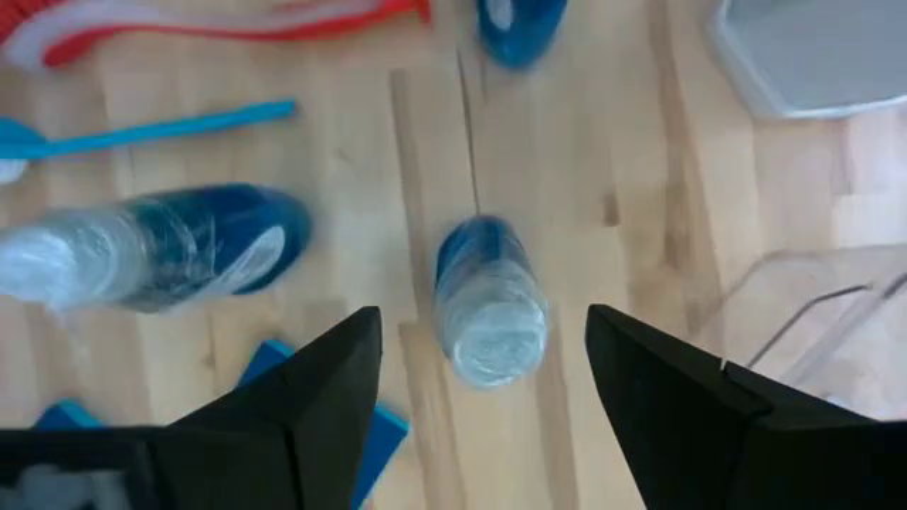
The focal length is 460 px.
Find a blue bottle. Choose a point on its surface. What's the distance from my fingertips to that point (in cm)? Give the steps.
Where the fingertips would meet: pixel (495, 329), depth ≈ 10.9 cm
Blue bottle: pixel (146, 254), depth ≈ 15.0 cm
Ahead = object depth - fingertip depth = 15.0 - 10.9 = 4.1 cm
Right of the fingertips ≈ -11.0 cm
Down from the fingertips ≈ -1.7 cm
Straight-line distance = √(ahead² + right² + down²) = √(4.1² + (-11.0)² + (-1.7)²) = 11.9 cm
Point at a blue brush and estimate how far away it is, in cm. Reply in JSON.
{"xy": [26, 146], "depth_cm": 26.7}
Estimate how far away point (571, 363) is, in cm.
29.0
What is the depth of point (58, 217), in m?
0.130
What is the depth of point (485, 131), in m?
0.284
